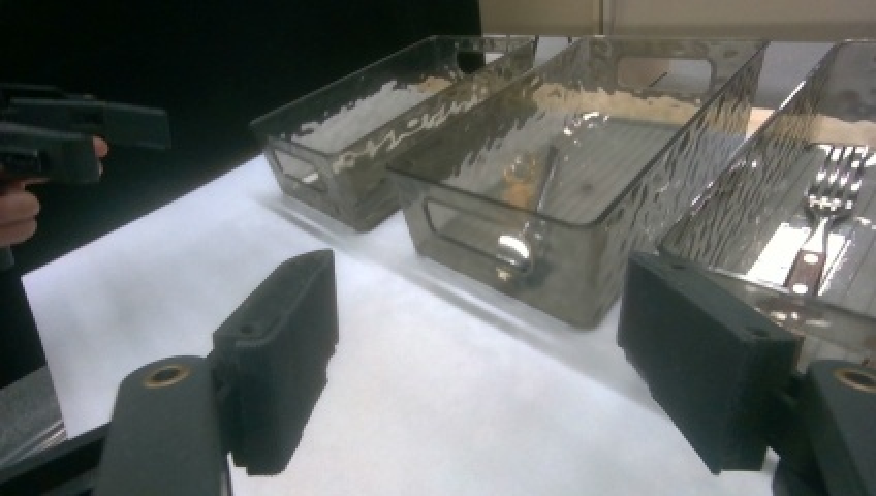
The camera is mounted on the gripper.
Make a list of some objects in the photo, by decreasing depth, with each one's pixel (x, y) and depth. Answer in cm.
- clear gray plastic bin: [329, 149]; 49.8 cm
- clear gray plastic bin: [540, 193]; 36.3 cm
- fork with brown handle: [833, 193]; 29.7 cm
- clear gray plastic bin: [788, 226]; 28.3 cm
- metal spoon: [515, 253]; 25.5 cm

